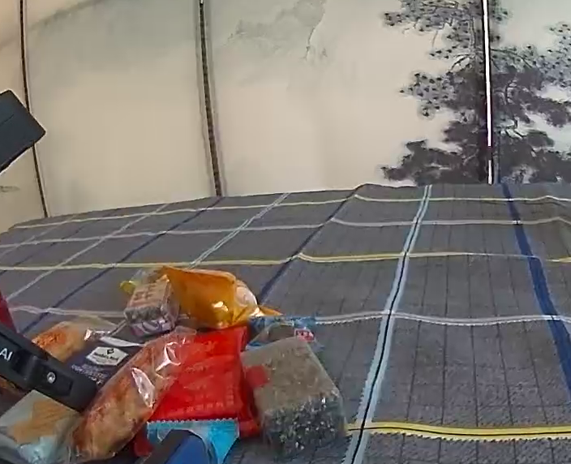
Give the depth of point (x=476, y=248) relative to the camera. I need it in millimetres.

412 millimetres

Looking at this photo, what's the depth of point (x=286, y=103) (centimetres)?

85.4 centimetres

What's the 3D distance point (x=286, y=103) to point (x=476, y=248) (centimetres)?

53.0 centimetres

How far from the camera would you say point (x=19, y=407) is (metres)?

0.247 metres

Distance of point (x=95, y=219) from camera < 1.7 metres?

Yep

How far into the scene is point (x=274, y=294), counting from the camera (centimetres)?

38.0 centimetres

